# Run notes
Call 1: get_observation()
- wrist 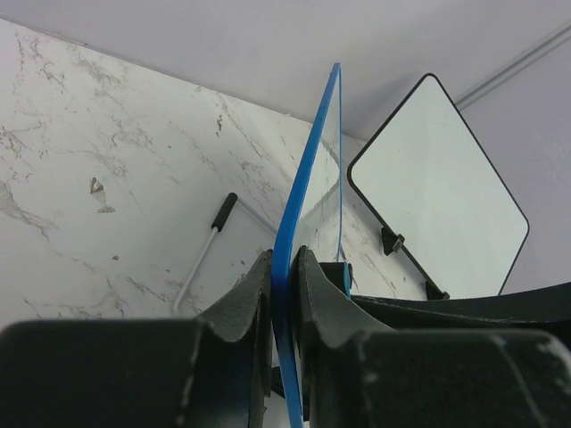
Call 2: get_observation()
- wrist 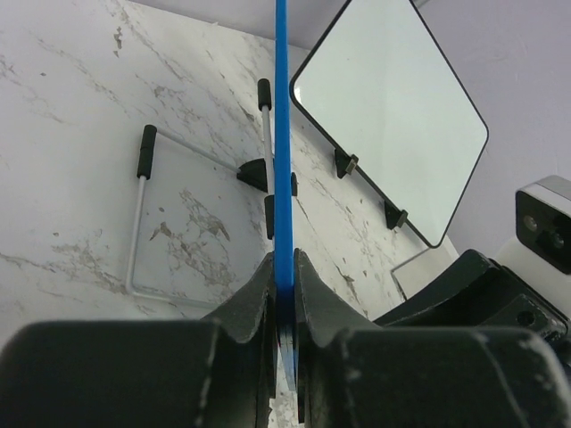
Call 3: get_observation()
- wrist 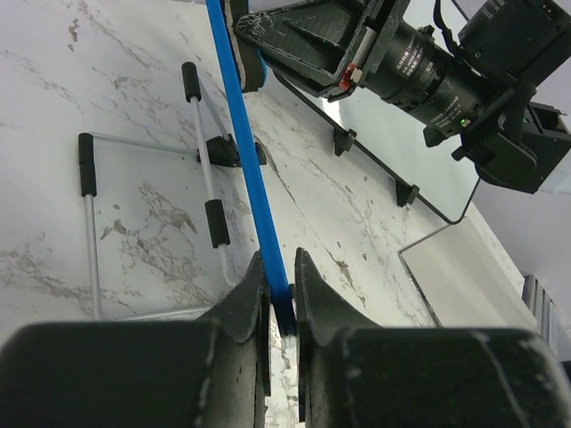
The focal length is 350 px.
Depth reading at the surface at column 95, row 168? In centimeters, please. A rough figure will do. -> 27 centimetres
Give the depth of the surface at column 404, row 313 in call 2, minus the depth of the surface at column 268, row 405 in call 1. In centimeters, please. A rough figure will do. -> -6 centimetres
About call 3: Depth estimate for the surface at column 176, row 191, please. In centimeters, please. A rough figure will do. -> 32 centimetres
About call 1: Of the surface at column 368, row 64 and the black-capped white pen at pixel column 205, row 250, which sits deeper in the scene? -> the surface at column 368, row 64
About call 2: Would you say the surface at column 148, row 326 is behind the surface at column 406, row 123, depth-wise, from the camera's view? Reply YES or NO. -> NO
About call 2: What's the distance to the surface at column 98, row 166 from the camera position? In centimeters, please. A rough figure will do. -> 26 centimetres
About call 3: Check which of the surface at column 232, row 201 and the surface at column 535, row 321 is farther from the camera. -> the surface at column 535, row 321
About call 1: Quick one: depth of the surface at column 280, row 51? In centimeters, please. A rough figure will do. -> 44 centimetres
